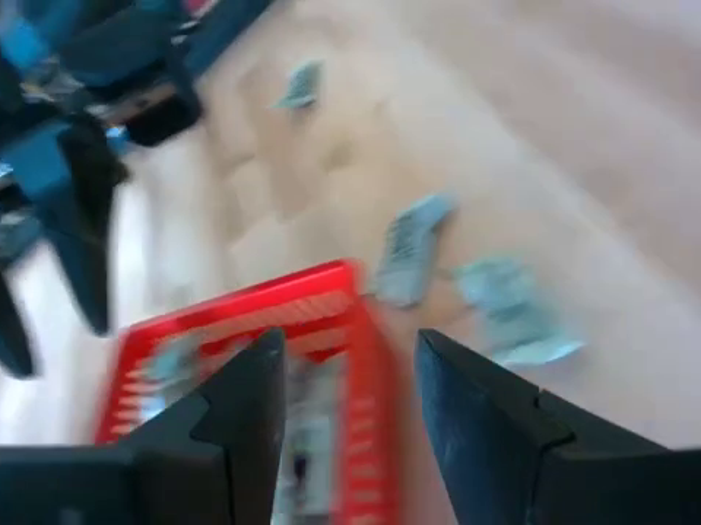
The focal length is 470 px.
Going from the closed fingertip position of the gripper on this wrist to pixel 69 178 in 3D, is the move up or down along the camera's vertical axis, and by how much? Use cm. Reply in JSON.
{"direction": "up", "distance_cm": 5.2}

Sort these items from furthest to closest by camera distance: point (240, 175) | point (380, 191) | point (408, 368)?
point (240, 175)
point (380, 191)
point (408, 368)

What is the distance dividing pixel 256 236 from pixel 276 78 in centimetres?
16.7

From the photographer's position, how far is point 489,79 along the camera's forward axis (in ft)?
0.859

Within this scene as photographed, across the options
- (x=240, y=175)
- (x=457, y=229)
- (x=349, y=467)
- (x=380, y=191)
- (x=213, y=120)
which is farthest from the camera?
(x=213, y=120)

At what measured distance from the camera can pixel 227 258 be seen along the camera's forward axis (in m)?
0.322

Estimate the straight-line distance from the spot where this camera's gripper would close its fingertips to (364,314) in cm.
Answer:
6.4

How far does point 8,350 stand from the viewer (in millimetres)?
171

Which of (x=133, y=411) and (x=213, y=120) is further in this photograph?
(x=213, y=120)

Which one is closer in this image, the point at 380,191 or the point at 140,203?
the point at 380,191

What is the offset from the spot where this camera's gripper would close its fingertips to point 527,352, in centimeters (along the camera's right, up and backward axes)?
(6.1, -1.1, -6.1)

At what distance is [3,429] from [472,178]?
446mm

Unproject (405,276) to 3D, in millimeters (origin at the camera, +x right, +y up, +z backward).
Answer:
(25, -7, -228)

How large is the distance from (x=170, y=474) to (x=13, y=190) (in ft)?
0.631

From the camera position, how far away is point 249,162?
1.199 ft

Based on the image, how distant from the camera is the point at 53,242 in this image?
0.170 metres

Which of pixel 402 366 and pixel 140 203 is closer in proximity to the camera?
pixel 402 366

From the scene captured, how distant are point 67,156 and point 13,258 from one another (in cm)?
56.2

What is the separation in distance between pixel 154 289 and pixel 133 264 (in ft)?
0.183

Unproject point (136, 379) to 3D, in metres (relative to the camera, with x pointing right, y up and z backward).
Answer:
(-0.112, -0.062, -0.239)

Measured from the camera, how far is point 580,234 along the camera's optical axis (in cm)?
19.8

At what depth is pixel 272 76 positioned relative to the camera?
0.410 meters

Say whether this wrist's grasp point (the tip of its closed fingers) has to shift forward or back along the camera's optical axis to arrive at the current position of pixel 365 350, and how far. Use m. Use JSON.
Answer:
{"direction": "forward", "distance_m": 0.060}

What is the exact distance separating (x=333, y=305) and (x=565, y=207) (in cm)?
10.6

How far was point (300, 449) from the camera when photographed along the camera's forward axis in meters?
0.186

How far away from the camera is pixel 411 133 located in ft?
0.911

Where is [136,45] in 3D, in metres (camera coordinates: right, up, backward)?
(-0.080, 0.081, -0.170)
